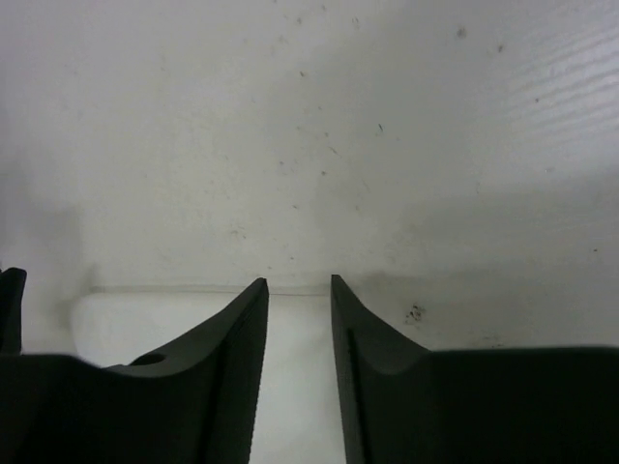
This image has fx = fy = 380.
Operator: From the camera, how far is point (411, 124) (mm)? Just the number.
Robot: 145
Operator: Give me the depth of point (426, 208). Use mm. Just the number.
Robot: 148
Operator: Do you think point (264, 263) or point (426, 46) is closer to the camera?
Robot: point (426, 46)
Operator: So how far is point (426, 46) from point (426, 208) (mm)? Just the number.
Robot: 59
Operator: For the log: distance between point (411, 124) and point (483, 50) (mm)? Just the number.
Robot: 33
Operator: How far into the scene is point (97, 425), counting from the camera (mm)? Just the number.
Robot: 38
